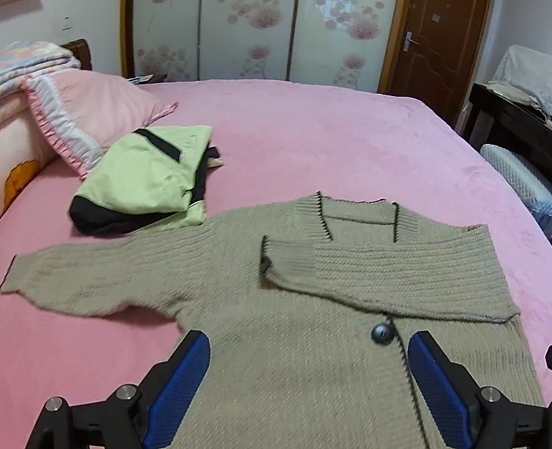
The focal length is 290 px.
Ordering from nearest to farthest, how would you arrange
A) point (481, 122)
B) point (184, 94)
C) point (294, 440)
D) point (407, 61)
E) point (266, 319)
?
point (294, 440) < point (266, 319) < point (184, 94) < point (481, 122) < point (407, 61)

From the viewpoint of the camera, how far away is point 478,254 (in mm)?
414

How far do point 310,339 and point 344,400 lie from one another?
3.27 inches

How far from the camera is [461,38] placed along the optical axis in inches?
77.05

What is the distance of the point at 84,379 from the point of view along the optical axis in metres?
0.255

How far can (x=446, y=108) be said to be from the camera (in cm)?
247.4

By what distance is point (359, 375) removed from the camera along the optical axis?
0.277 m

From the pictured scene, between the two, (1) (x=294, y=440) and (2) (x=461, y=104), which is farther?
(2) (x=461, y=104)

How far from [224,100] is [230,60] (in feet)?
3.637

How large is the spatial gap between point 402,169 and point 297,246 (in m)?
0.419

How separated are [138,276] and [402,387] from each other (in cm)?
38.1

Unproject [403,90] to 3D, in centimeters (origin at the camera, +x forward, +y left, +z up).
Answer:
(245.5, -123.6, 139.4)

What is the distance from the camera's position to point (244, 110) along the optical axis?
0.994m

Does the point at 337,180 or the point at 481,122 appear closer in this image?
the point at 337,180

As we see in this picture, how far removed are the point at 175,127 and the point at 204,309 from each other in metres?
0.474

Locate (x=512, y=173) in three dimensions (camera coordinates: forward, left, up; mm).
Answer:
(1059, -1176, 304)

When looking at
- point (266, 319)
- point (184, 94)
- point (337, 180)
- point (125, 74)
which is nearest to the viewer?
point (266, 319)

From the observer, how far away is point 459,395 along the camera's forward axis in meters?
0.059

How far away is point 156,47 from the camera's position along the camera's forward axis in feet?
6.116

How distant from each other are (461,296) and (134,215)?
0.558 metres

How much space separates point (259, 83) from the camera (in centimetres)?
136.3

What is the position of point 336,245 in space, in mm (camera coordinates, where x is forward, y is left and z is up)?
(438, -94, -32)

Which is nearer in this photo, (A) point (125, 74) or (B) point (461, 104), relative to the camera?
(A) point (125, 74)
